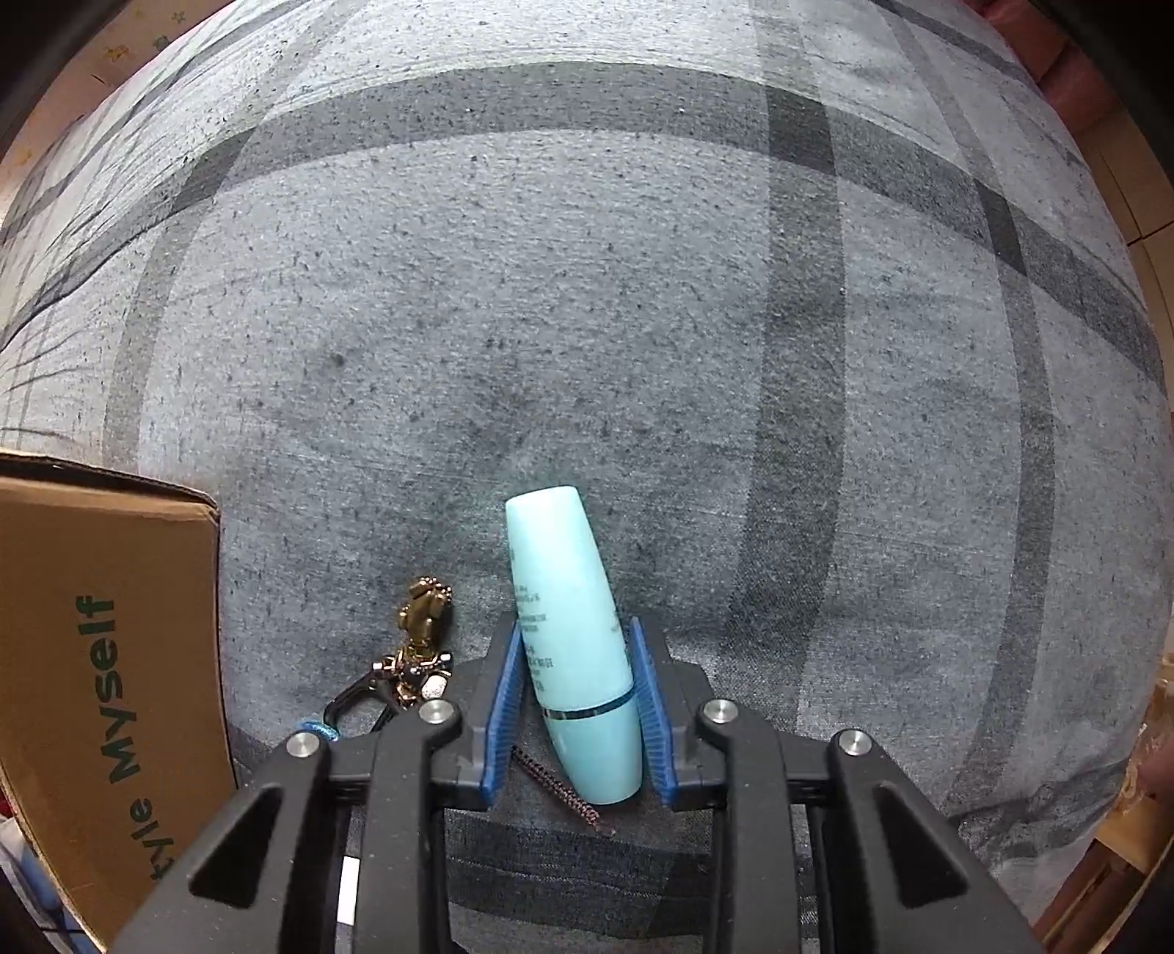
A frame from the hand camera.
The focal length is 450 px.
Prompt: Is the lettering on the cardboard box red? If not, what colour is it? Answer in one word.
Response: Green

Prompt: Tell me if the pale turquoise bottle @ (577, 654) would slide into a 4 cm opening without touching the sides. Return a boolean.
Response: True

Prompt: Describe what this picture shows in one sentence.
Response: A black gripper with blue pads holds a pale turquoise tube-shaped container over a grey plaid cloth, with a brown cardboard box and a keychain-like trinket nearby.

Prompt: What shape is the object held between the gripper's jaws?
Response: It is a long, rounded tube that tapers towards its ends.

